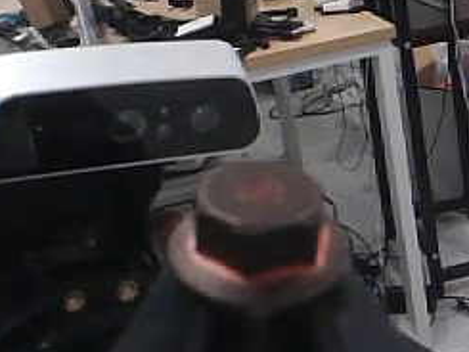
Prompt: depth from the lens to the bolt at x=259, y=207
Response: Around 10.5 cm.

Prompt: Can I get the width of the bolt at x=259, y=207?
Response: Around 1.4 cm.

